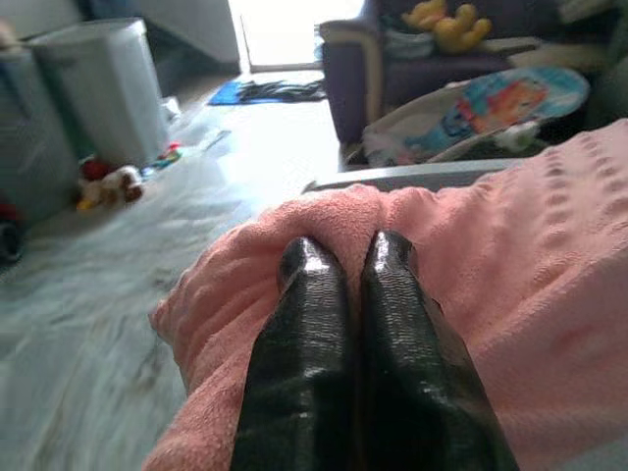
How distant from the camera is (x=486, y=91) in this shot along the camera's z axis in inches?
55.87

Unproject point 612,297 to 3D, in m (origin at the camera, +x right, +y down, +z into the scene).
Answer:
(0.063, 0.013, 0.084)

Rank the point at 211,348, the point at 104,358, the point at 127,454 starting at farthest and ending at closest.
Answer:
the point at 104,358 > the point at 127,454 > the point at 211,348

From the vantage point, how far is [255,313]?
4.31 inches

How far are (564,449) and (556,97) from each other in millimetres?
1443

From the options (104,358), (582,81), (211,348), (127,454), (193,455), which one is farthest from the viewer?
(582,81)

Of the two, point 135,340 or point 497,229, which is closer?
point 497,229

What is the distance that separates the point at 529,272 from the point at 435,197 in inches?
1.87

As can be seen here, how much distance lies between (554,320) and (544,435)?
0.023 m

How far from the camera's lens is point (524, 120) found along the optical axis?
1.247m

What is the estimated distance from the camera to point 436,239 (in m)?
0.118

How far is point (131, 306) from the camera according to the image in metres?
1.174

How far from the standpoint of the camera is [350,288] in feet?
0.262

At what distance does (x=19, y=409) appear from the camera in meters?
0.963

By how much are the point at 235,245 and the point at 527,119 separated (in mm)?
1359

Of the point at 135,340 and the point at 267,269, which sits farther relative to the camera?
the point at 135,340

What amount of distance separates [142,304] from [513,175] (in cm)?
119.8

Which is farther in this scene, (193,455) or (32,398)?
(32,398)

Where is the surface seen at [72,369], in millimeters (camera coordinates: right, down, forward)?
(-634, 346, 1029)

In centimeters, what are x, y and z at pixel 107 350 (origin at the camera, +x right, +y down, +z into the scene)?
(-56.0, 30.8, 106.4)

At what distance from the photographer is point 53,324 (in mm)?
1147

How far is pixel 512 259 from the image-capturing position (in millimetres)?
110

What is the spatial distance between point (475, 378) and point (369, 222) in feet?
0.162
